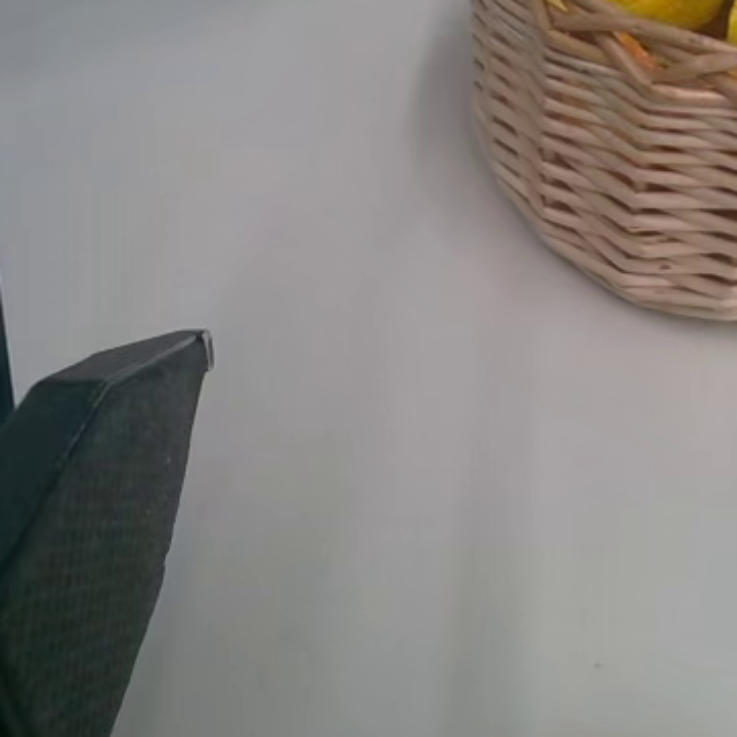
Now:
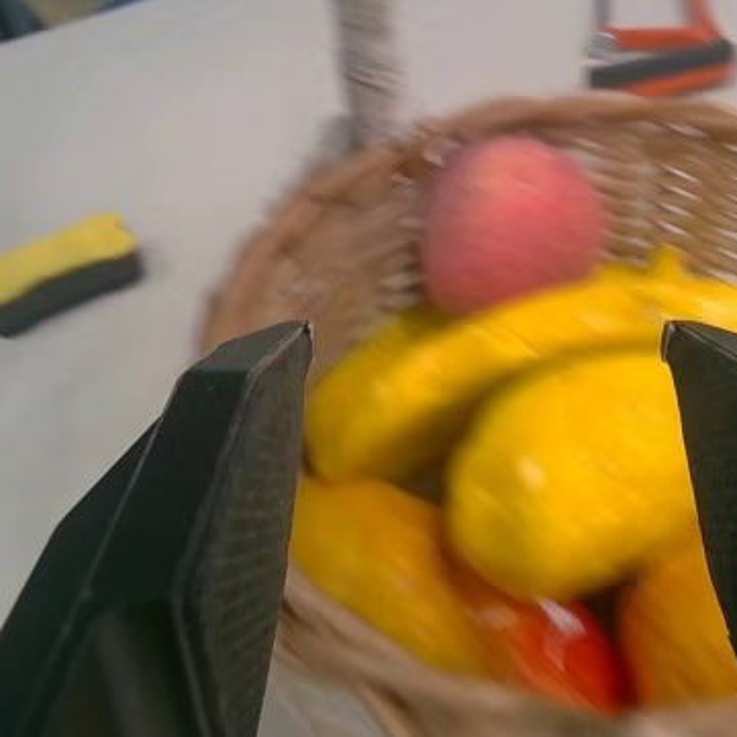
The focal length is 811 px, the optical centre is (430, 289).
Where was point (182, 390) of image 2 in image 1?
on the gripper
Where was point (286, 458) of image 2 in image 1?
on the gripper
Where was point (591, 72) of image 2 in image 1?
out of view
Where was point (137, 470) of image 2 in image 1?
on the gripper
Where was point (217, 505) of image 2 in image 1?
on the gripper
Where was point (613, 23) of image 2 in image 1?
out of view
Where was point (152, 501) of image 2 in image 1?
on the gripper
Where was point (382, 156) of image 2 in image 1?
out of view
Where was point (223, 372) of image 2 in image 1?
on the gripper
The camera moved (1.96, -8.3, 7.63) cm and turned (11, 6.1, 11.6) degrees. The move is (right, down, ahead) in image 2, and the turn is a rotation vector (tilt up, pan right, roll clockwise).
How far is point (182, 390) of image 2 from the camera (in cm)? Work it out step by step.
Match in image 1: it moves with the camera, so can't triangulate
Depth ~ 7.5 cm
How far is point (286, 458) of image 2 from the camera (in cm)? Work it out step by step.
Match in image 1: it moves with the camera, so can't triangulate
Depth ~ 8.5 cm
